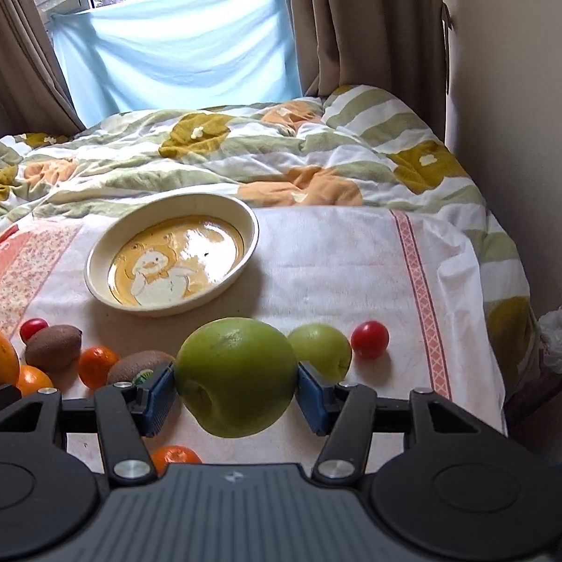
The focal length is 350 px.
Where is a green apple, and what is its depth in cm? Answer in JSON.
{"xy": [236, 366], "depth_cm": 11.9}
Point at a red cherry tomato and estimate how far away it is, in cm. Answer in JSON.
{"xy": [368, 341], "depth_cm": 26.1}
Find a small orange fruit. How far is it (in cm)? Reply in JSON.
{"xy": [97, 360], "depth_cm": 28.0}
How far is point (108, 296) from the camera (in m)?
0.355
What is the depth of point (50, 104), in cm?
137.8
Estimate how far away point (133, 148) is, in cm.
108.9
